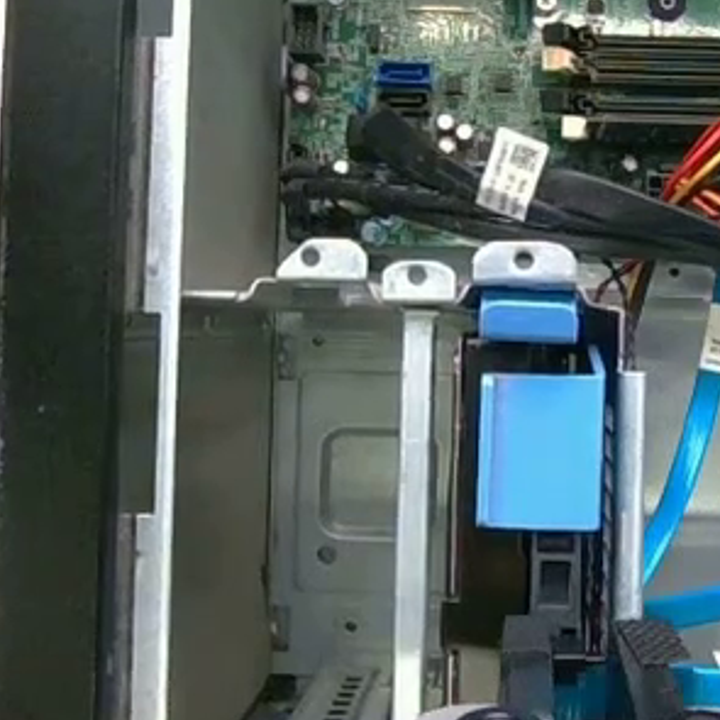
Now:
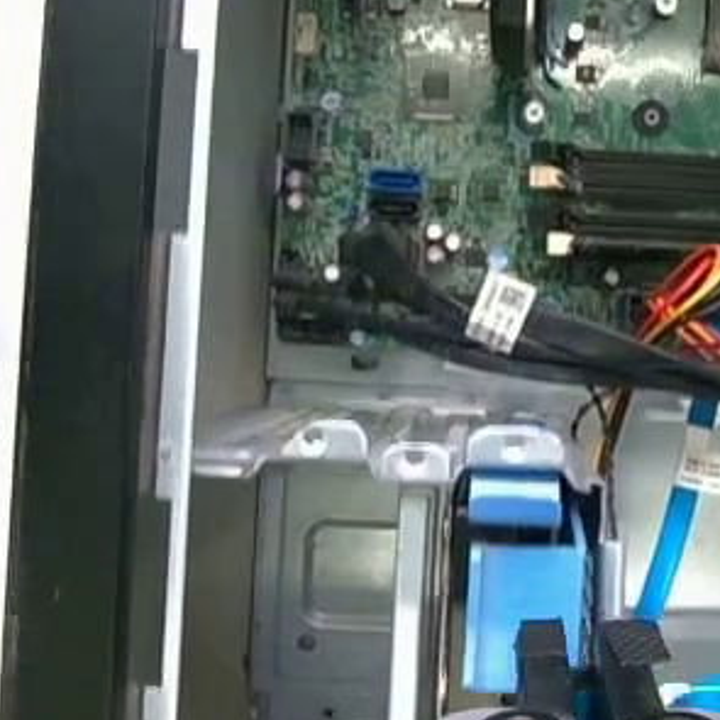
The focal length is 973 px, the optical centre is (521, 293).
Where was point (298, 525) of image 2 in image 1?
[315, 434]
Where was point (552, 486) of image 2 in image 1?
[568, 304]
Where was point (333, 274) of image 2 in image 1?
[342, 168]
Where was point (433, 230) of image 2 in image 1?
[444, 120]
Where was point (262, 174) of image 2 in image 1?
[267, 67]
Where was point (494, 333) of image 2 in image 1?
[506, 198]
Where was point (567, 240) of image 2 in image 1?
[582, 122]
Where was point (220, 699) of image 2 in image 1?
[235, 600]
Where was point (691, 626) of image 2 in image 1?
out of view
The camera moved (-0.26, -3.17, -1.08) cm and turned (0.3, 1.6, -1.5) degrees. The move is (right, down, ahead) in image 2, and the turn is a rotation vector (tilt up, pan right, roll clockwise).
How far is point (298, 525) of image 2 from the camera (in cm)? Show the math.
In image 1: (315, 434)
Lens distortion: small
With the camera's turn undone = (315, 434) rotated by (-0.3, -1.6, 1.5) degrees = (283, 434)
Disparity in y = 434 - 525 = -91 px
Pixels from centre = 434 - 293 = 141 px
Depth = (focal length * move down - pixels from centre * move ahead) / disparity = (973 * (-3.17) - 141 * (-1.08)) / (-91) = (-3084.41 - (-152.28)) / (-91) = -2932.13 / (-91) = 32.2 cm
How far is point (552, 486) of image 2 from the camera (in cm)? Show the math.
In image 1: (568, 304)
Lens distortion: small
With the camera's turn undone = (568, 304) rotated by (-0.3, -1.6, 1.5) degrees = (540, 310)
Disparity in y = 310 - 486 = -176 px
Pixels from centre = 310 - 293 = 17 px
Depth = (focal length * move down - pixels from centre * move ahead) / disparity = (973 * (-3.17) - 17 * (-1.08)) / (-176) = (-3084.41 - (-18.36)) / (-176) = -3066.05 / (-176) = 17.4 cm
